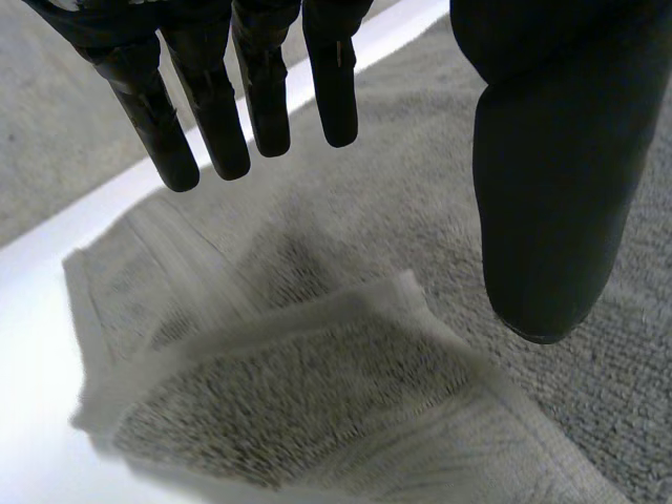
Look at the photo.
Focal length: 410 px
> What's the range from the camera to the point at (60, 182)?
~542 mm
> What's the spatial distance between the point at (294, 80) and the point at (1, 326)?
~504 mm
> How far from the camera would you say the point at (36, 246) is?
~469 mm
